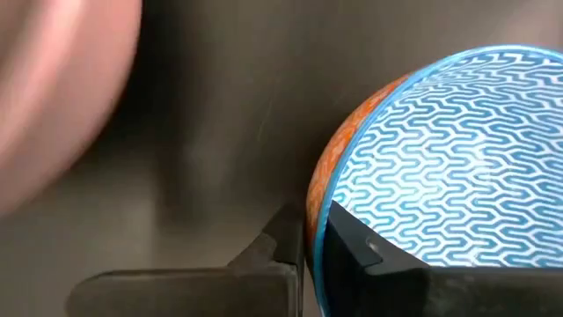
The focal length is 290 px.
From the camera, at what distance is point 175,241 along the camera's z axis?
143mm

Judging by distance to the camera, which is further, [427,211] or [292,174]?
[292,174]

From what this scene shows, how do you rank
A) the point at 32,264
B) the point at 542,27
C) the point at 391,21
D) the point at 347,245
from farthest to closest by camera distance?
the point at 542,27, the point at 391,21, the point at 32,264, the point at 347,245

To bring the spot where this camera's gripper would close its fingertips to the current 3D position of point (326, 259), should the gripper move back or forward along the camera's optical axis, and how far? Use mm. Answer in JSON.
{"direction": "back", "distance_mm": 29}

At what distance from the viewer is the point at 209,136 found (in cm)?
14.4

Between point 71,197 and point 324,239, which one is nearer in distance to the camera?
point 324,239

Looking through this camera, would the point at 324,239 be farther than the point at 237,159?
No

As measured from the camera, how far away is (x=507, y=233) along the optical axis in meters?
0.132

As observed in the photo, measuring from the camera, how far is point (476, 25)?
174 millimetres

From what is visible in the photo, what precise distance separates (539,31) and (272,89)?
18.3 centimetres

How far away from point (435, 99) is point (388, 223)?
57 millimetres

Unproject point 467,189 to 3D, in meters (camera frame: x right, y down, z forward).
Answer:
(0.086, 0.014, 0.133)

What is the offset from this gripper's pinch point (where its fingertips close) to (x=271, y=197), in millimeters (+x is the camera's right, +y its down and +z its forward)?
(-17, 1, 43)

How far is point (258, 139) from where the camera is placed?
0.486 ft

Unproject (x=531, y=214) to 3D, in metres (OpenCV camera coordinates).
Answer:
(0.115, 0.025, 0.131)

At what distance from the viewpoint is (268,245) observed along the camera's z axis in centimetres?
6.8

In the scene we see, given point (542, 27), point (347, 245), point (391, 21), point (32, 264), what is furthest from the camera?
point (542, 27)

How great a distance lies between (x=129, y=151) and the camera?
136 millimetres

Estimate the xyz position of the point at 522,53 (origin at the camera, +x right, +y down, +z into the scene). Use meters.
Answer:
(0.082, -0.037, 0.097)

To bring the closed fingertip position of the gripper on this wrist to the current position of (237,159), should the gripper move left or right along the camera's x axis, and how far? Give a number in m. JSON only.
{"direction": "left", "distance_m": 0.034}

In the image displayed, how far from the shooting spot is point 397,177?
126mm

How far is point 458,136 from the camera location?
0.419 ft

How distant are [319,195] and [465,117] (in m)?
0.082

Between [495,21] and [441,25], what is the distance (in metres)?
0.041

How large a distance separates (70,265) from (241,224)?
8.2 cm

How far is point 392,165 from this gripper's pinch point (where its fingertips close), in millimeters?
44

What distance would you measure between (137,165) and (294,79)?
9.0 centimetres
